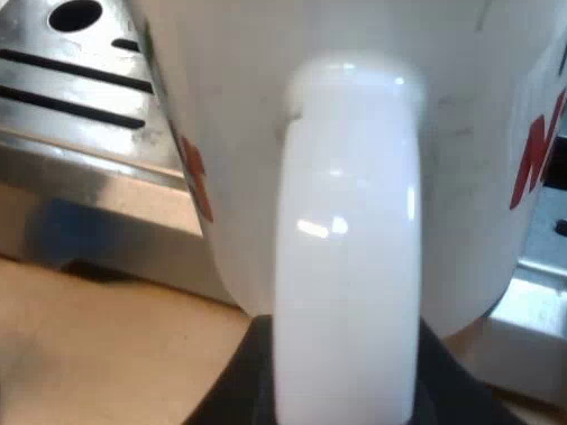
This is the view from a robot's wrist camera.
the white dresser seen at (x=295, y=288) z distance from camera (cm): not in view
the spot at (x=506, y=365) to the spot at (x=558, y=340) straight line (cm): 2
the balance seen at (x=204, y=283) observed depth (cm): not in the image
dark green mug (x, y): not found
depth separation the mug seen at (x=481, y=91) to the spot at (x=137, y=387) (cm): 13
